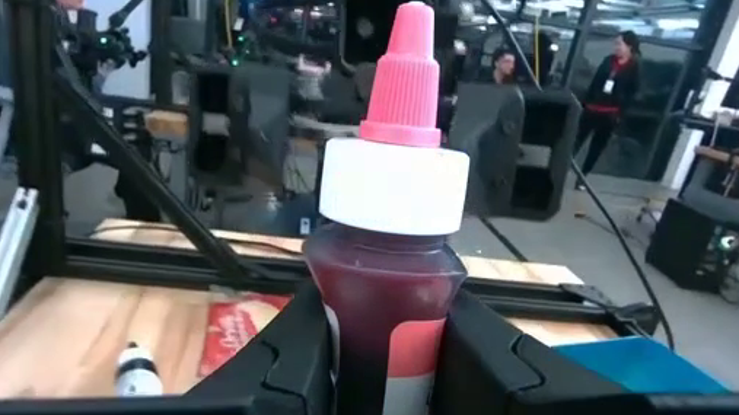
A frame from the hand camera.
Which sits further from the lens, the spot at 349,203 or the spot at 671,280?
The spot at 671,280.

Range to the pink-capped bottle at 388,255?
Approximately 0.3 feet.

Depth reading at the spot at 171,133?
Approximately 5.0 feet.

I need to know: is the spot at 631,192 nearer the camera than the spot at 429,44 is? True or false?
False.

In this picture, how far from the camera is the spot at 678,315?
Approximately 9.0 feet.

